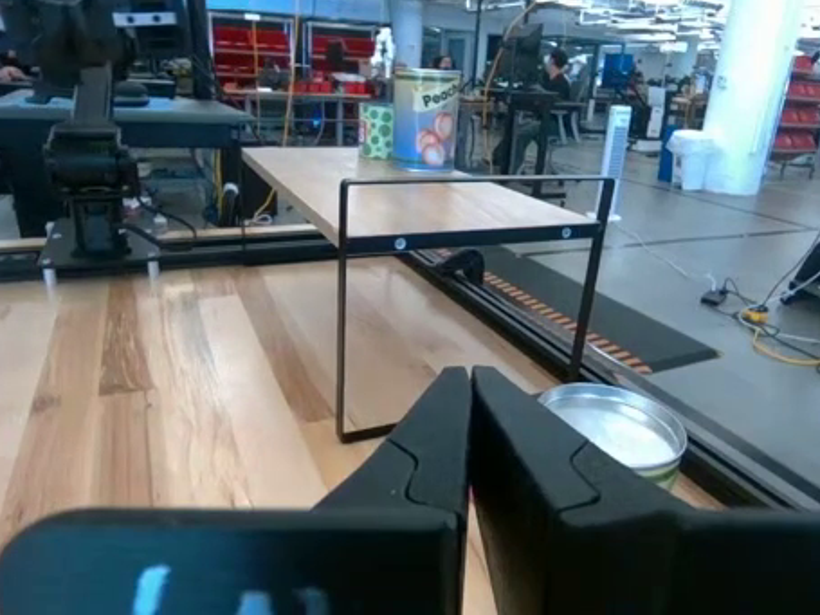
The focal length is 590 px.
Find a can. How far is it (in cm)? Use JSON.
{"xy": [426, 91], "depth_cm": 55.9}
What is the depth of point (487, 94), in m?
3.891
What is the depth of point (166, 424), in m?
0.408
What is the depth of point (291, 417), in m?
0.426
